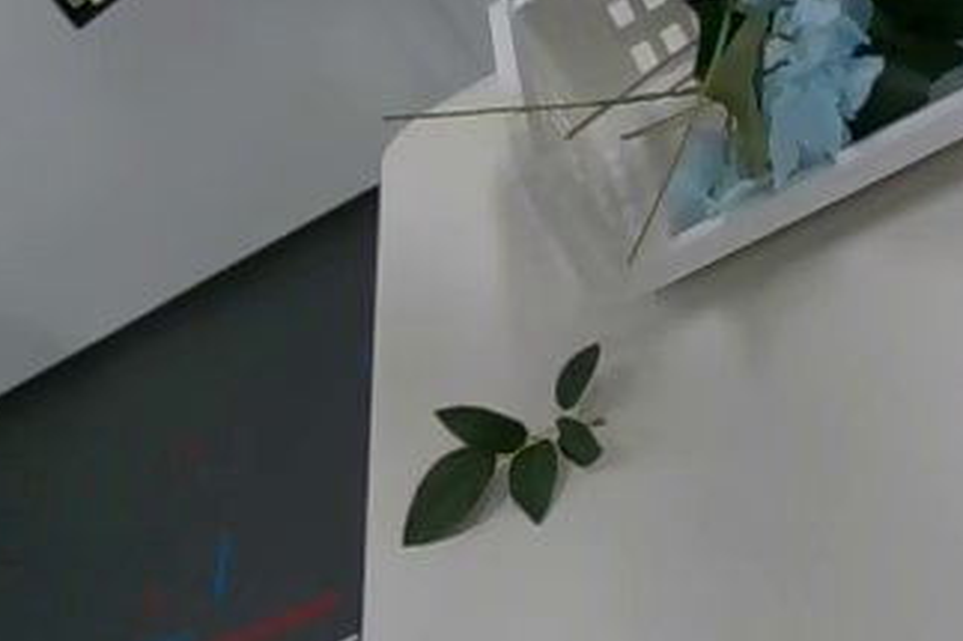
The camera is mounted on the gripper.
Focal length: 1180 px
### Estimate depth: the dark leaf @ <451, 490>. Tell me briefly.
The dark leaf @ <451, 490> appears at a camera distance of 69.7 centimetres.

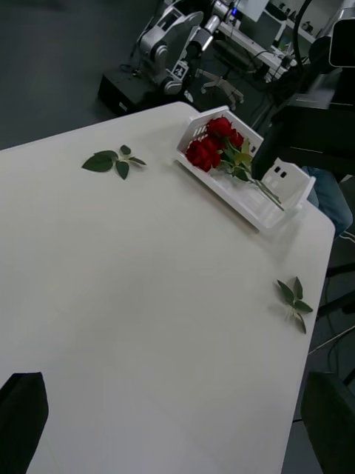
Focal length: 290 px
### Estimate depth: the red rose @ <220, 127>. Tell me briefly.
The red rose @ <220, 127> appears at a camera distance of 81.9 centimetres.

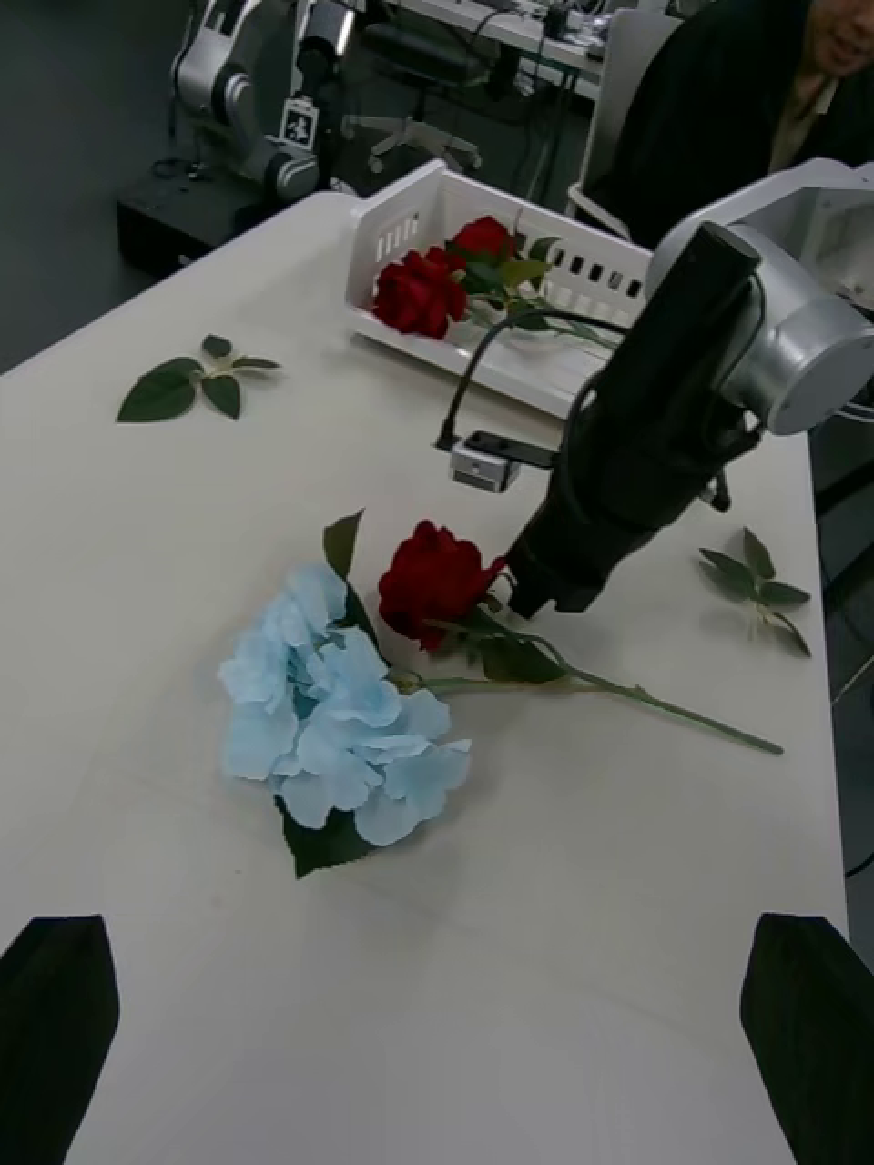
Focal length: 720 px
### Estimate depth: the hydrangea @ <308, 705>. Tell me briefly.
The hydrangea @ <308, 705> appears at a camera distance of 40.3 centimetres.

